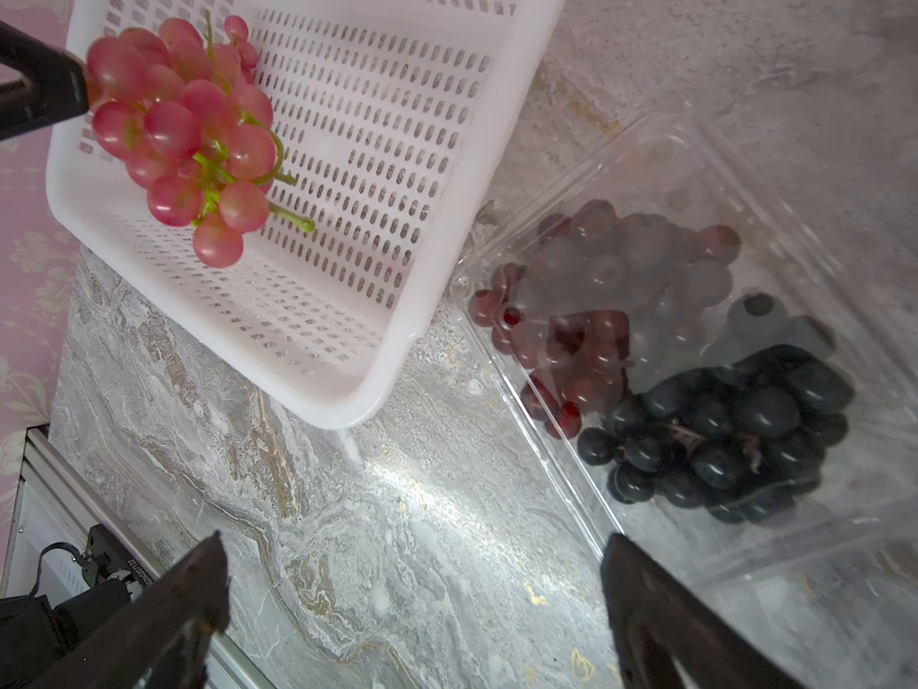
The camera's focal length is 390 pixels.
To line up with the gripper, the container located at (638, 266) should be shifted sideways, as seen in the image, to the left.
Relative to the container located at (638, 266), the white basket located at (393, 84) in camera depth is farther.
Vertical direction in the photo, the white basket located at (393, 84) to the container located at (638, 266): down.
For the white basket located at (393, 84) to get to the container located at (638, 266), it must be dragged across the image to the right.
